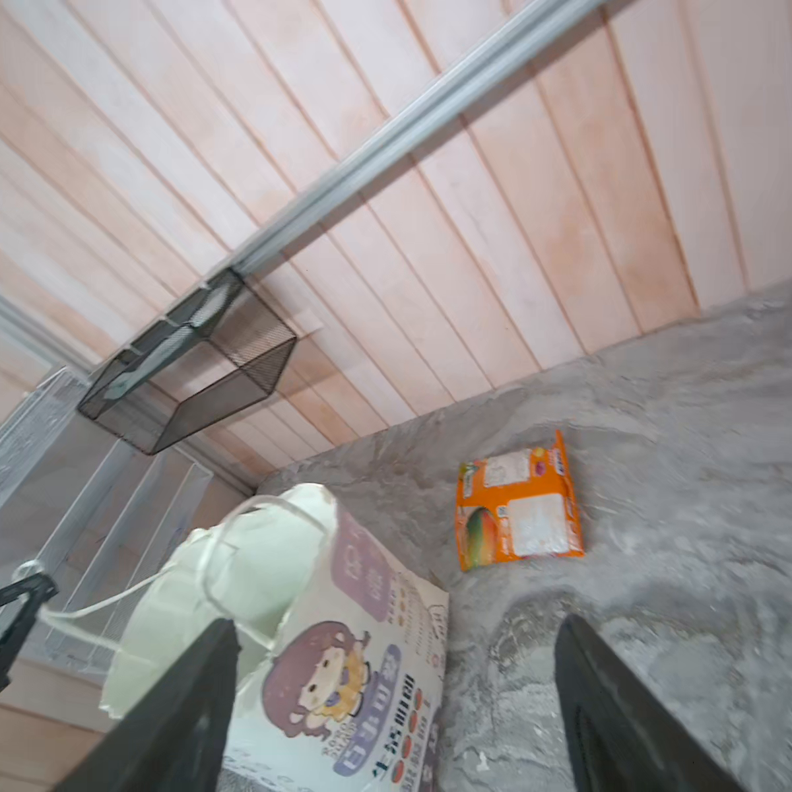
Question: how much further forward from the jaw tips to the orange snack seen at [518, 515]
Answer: About 330 millimeters.

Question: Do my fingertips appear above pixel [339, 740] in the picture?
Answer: Yes.

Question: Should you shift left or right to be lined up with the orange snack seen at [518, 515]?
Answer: Right.

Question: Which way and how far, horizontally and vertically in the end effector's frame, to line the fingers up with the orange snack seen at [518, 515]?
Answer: Right: 132 millimeters, down: 254 millimeters.

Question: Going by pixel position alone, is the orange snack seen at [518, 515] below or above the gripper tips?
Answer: Above.

